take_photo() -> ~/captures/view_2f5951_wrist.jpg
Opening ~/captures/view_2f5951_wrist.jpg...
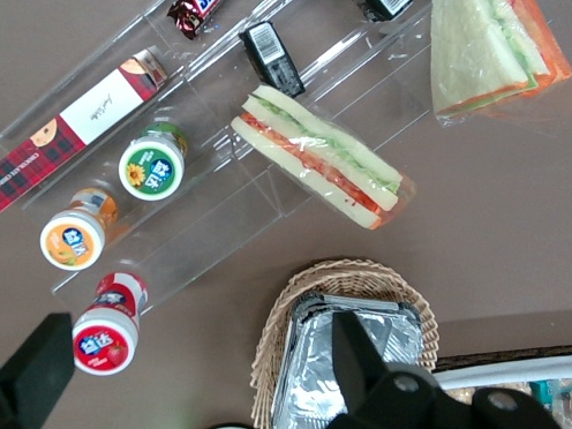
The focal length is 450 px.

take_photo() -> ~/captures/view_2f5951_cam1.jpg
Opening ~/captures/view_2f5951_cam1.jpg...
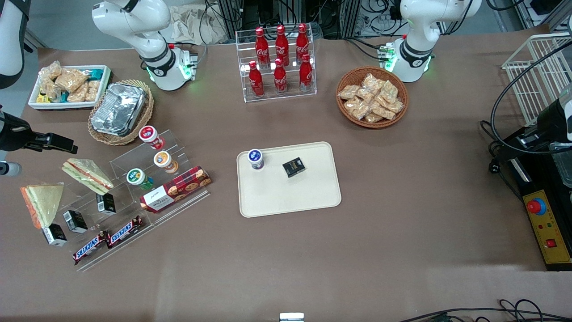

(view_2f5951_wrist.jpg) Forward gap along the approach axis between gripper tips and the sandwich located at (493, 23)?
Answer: About 168 mm along the axis.
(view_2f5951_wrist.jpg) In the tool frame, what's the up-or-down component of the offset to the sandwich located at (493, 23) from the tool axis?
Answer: Jog 130 mm up.
